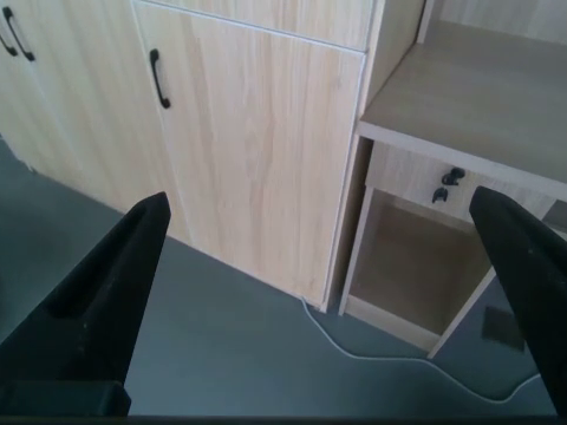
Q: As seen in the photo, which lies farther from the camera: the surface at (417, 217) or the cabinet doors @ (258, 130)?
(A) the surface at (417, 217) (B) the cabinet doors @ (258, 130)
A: A
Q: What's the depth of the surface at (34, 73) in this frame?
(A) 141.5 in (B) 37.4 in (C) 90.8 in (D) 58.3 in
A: B
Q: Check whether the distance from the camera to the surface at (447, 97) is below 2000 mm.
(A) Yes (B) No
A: A
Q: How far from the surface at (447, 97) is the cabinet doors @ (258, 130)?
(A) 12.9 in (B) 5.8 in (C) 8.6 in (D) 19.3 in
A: A
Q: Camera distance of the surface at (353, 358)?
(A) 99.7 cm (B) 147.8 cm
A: A
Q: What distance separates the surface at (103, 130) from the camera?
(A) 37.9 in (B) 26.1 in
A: A
